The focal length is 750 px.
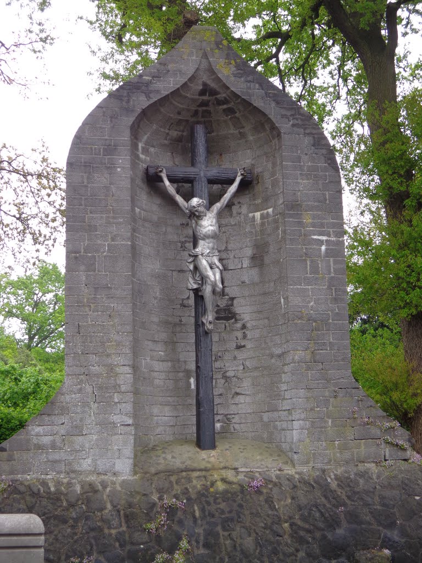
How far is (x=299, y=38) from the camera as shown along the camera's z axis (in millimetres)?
15664

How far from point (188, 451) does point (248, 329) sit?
1.96 metres

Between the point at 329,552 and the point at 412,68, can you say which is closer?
the point at 329,552

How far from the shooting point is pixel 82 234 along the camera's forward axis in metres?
9.88

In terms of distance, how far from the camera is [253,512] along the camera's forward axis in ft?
30.0

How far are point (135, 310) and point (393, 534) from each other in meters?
4.32

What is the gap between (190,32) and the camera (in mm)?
11016

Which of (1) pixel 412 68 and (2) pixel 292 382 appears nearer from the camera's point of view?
(2) pixel 292 382

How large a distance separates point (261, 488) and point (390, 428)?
1.84m

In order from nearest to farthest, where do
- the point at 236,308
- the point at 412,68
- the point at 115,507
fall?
the point at 115,507
the point at 236,308
the point at 412,68

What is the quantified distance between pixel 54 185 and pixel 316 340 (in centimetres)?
752

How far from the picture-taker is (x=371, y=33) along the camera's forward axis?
45.6ft

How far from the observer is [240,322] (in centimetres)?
1078

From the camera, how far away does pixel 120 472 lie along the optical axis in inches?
360

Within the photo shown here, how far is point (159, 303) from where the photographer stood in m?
10.7

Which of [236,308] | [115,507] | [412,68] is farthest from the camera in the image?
[412,68]

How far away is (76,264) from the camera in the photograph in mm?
9758

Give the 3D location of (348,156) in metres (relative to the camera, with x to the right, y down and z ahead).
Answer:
(2.56, -2.33, 14.06)

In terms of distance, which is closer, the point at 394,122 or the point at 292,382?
the point at 292,382

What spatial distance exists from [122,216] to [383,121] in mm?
5238

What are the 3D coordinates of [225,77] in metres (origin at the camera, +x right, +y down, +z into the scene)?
(0.20, -2.90, 10.75)

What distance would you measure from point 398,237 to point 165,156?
401 cm

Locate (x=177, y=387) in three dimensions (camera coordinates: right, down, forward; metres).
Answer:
(-0.47, 1.48, 10.52)
